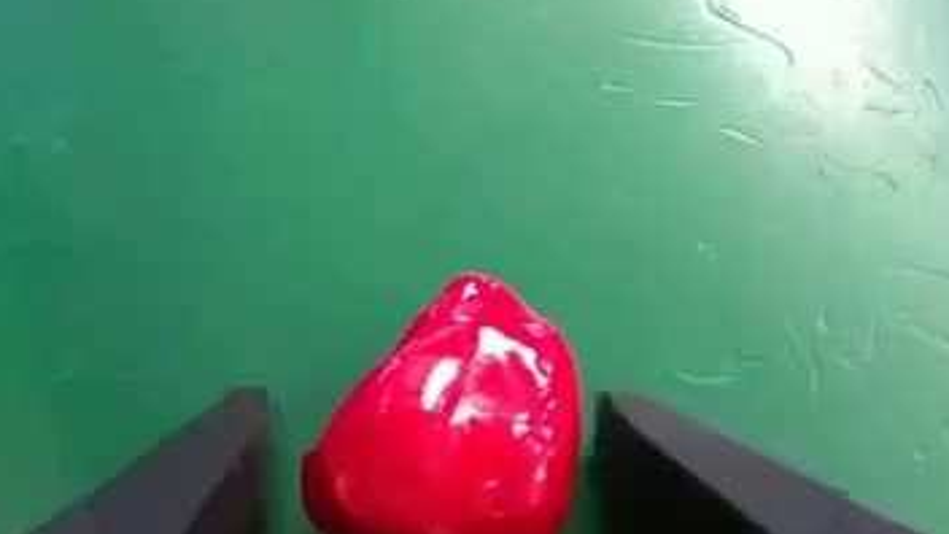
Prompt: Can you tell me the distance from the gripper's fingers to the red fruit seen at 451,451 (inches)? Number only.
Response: 1.1

